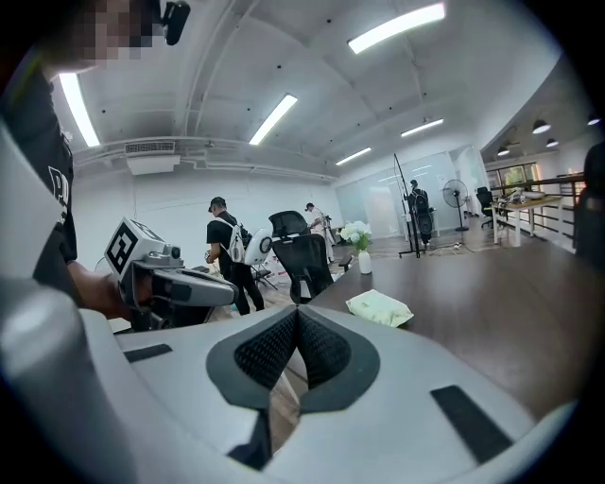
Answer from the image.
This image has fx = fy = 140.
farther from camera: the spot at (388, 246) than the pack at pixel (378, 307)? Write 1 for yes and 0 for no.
1

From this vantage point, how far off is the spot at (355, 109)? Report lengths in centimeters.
273.1 centimeters

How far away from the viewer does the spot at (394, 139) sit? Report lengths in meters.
3.704 meters

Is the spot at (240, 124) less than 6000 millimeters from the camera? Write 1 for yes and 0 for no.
1

